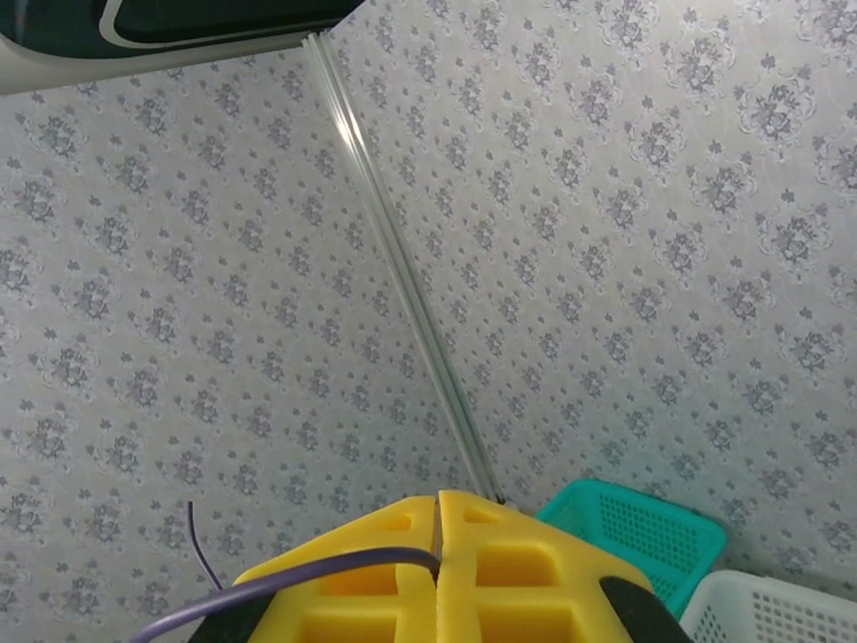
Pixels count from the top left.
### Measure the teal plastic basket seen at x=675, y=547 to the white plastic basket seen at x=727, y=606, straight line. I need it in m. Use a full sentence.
A straight line from the teal plastic basket seen at x=675, y=547 to the white plastic basket seen at x=727, y=606 would be 0.137 m long.

